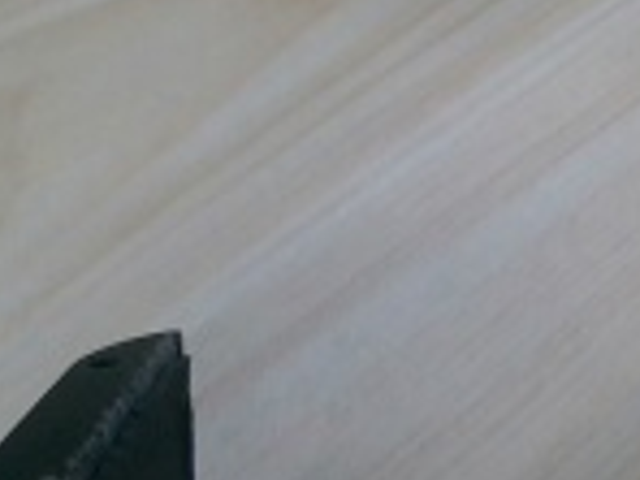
More than 20 centimetres between the camera and the spot at pixel (140, 365)?
No.
Which is further into the scene, the spot at pixel (214, 313) or the spot at pixel (170, 101)?
That's the spot at pixel (170, 101).
Estimate the distance between the camera and the spot at pixel (525, 300). Give it in cm.
Estimated at 13.4 centimetres.
Depth to the spot at pixel (157, 118), please. Give it in cm.
15.4 centimetres, roughly.
distance camera the spot at pixel (585, 421)
Give it in cm.
Estimated at 12.4 centimetres.
What depth would a depth sensor at the camera report for the spot at pixel (62, 304)? Give it in cm.
It's roughly 13.5 centimetres from the lens.
Between the spot at pixel (214, 313) and the spot at pixel (157, 118), how far is it? Give it in cm.
roughly 3.7 centimetres
dist the spot at pixel (525, 300) to the spot at pixel (170, 101)? Give it in cm.
I get 6.5 centimetres.
